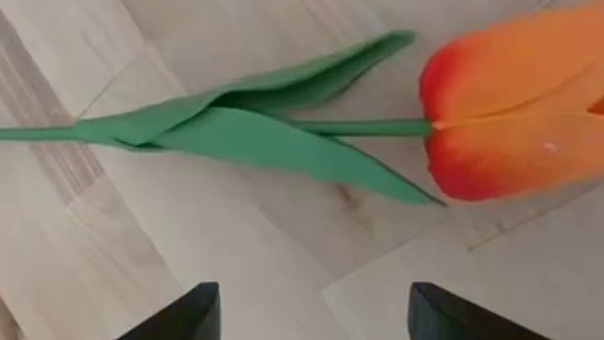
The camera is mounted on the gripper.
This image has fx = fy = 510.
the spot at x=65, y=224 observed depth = 19.6 cm
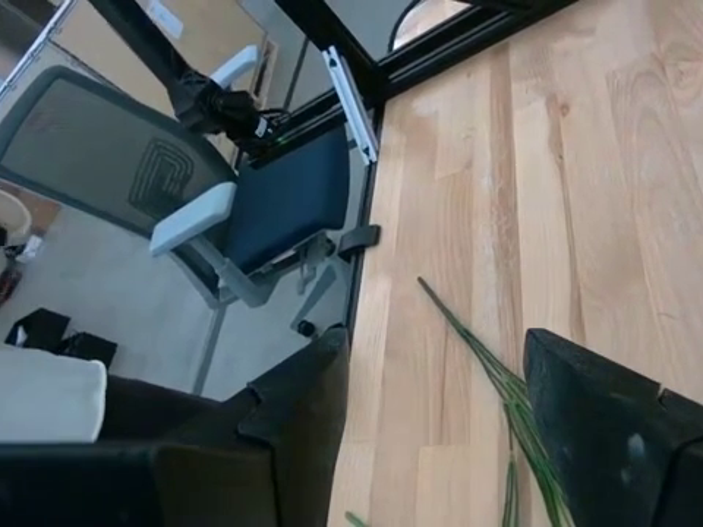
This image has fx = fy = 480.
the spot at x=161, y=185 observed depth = 137.9 cm
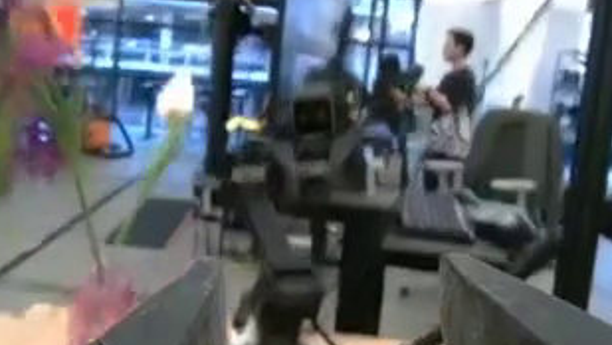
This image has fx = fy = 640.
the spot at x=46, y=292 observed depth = 295.4 cm
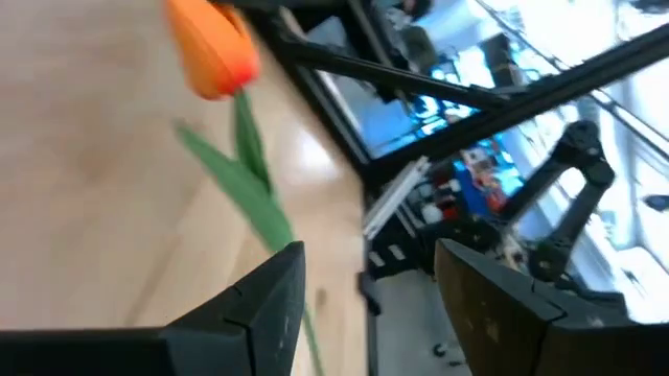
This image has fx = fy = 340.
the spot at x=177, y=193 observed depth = 21.2 cm
